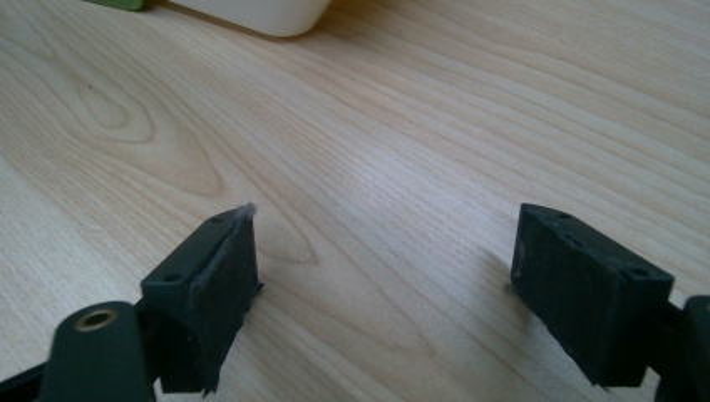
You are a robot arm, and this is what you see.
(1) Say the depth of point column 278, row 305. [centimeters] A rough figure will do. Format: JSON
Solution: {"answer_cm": 10}
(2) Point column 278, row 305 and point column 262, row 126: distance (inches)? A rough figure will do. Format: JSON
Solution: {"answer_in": 3}
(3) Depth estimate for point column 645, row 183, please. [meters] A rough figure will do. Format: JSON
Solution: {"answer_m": 0.12}
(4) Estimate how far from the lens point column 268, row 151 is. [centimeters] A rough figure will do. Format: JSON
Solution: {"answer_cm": 13}
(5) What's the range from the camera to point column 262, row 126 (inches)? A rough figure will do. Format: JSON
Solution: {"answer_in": 5}
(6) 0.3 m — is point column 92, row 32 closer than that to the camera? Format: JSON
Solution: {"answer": true}
